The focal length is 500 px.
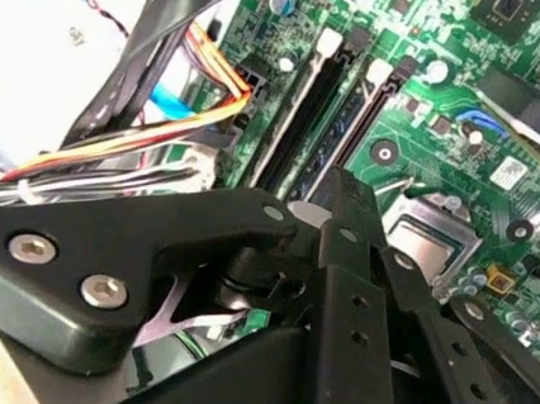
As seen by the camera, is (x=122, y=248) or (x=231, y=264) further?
(x=231, y=264)

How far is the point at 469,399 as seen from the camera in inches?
3.12

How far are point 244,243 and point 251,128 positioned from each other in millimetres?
112

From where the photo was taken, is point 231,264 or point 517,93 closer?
point 231,264

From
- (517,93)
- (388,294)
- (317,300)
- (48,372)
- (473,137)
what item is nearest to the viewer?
(48,372)

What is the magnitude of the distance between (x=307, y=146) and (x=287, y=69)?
37mm

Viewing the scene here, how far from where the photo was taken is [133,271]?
0.08 meters

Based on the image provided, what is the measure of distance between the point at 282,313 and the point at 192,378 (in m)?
0.05

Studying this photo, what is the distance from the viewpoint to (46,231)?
0.08 meters

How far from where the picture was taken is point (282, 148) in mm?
211

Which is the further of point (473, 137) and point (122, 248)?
point (473, 137)

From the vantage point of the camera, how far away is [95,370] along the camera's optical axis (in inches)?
2.92

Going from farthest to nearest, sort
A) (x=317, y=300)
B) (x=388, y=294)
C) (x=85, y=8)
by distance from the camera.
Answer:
(x=85, y=8)
(x=388, y=294)
(x=317, y=300)

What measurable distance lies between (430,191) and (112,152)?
132 millimetres

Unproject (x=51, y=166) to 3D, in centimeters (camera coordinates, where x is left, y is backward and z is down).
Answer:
(7.3, -17.4, -1.2)

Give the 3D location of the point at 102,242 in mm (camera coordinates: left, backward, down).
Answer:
(28, -85, 7)

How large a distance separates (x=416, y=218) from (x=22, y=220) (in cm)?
17.2

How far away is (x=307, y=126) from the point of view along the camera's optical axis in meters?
0.20

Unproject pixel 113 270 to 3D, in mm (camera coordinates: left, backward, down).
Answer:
(25, -80, 11)

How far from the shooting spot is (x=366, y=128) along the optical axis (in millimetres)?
205

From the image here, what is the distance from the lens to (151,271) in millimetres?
84

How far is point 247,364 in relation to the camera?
0.254 ft

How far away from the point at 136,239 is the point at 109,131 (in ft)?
0.30
